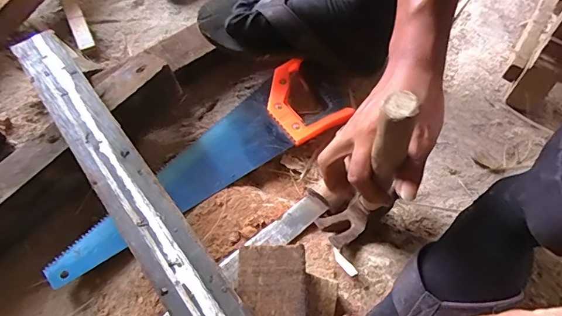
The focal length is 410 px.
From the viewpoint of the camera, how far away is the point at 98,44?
2.088 ft

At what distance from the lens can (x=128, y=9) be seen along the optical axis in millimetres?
681

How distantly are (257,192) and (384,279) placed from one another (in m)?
0.172

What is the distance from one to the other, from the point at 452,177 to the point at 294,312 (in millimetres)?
296

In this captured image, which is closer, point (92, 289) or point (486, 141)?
point (92, 289)

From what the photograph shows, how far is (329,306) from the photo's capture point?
1.238 feet

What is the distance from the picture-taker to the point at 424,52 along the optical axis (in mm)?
358

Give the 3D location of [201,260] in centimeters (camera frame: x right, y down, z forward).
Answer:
(-6.4, 8.3, 33.3)

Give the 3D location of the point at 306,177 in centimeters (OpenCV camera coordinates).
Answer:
(3.2, 2.4, 51.8)

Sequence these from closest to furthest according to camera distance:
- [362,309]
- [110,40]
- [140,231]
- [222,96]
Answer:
[140,231] → [362,309] → [222,96] → [110,40]

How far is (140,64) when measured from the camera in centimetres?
49.3

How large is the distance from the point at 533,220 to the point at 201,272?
0.239 metres

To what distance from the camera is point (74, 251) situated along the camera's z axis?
423 millimetres

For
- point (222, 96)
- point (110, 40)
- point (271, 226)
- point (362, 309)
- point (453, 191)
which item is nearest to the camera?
point (362, 309)

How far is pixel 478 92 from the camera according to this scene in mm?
590

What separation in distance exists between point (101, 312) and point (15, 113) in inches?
11.58

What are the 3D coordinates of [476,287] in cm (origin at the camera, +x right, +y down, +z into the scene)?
(17.6, 11.7, 37.1)

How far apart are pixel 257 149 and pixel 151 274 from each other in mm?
224

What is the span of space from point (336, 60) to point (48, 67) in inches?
14.59

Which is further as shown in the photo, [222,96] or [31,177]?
[222,96]

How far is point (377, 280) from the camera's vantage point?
0.426 meters

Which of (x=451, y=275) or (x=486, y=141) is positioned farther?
(x=486, y=141)

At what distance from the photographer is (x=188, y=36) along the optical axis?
583 mm
